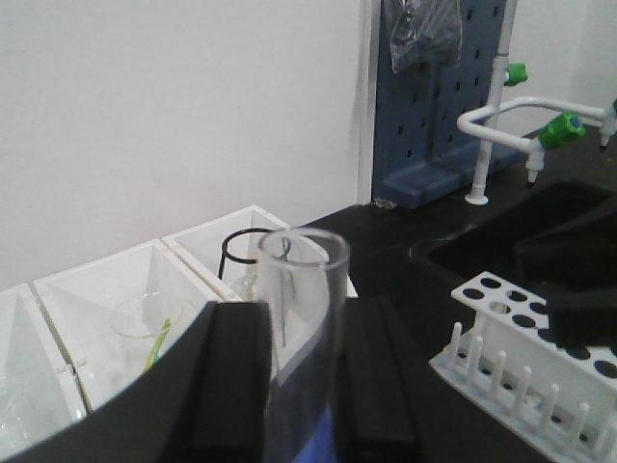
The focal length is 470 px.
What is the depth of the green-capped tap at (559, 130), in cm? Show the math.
Real size ≈ 3.8 cm
Edges: (554, 119), (566, 143)
Size in pixels = √((566 - 554)² + (143 - 119)²) = 27 px
Distance from the camera = focal length · real size / size in pixels = 470 · 3.8 / 27 = 66.1 cm
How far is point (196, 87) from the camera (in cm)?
66.6
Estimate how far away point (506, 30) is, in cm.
82.4
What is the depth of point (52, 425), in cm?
45.3
